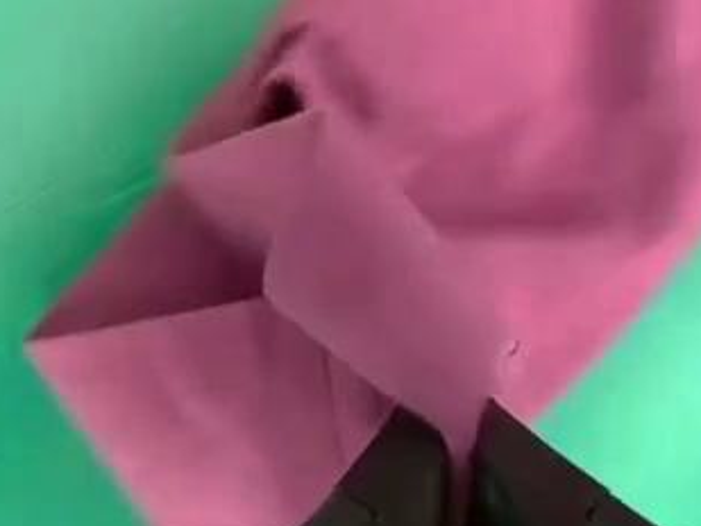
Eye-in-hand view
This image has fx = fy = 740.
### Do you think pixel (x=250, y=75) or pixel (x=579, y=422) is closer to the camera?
pixel (x=250, y=75)

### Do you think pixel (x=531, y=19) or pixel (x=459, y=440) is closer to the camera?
pixel (x=459, y=440)

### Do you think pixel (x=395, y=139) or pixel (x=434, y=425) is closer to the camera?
pixel (x=434, y=425)

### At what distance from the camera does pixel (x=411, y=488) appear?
73 mm

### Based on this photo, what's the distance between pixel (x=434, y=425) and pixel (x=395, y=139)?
93 mm

